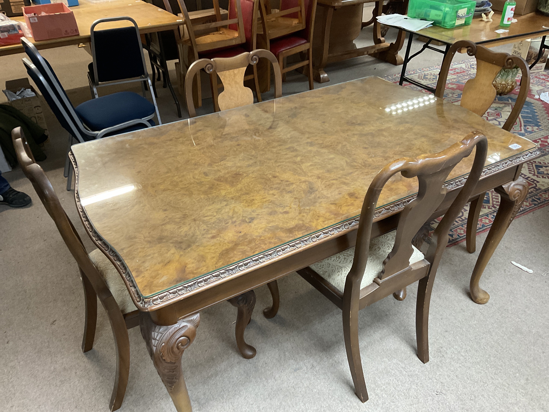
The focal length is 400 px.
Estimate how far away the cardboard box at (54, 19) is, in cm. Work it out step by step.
Opposite edges: (26, 23), (74, 16)
Actual span ≈ 31.5 cm
Span in the image = √((74 - 26)² + (23 - 16)²) = 49 px
Distance = focal length × actual span / span in the image = 400 × 31.5 / 49 = 257.1 cm
